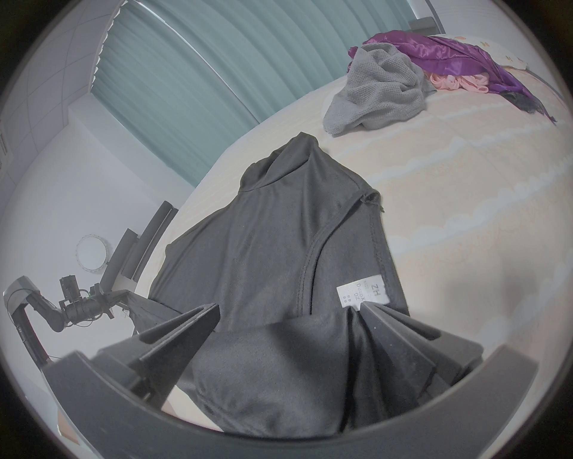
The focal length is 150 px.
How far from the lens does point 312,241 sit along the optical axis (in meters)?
0.14

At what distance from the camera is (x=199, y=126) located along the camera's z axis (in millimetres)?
1426

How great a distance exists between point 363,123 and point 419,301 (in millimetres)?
249

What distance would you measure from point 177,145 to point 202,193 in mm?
1793

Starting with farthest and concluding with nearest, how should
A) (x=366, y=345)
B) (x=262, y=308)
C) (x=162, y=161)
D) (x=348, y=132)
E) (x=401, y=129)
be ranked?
(x=162, y=161) > (x=348, y=132) > (x=401, y=129) > (x=262, y=308) > (x=366, y=345)

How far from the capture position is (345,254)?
119 millimetres

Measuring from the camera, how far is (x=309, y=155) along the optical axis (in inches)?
8.80

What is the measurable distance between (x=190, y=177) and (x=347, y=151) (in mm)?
2650

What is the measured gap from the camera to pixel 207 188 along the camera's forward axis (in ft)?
2.09

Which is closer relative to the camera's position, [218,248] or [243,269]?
[243,269]

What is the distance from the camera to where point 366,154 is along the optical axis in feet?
0.56

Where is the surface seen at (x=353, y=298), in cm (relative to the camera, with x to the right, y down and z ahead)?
(4.7, 4.8, 9.7)

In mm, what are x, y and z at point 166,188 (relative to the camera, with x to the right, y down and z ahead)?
(-1827, -617, 1940)

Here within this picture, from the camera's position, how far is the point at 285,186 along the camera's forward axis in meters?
0.23

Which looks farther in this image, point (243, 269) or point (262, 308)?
point (243, 269)

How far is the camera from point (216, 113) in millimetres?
1289

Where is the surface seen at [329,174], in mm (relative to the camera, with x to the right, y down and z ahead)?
(52, -66, 177)

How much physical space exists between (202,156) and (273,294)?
2.24 meters

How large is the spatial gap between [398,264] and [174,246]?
567 mm

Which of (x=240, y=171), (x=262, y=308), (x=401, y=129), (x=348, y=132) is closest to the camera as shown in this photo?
(x=262, y=308)

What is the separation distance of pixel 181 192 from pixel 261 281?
2645 millimetres

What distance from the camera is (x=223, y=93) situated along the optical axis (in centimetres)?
110.8

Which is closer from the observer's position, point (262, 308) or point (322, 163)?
point (262, 308)
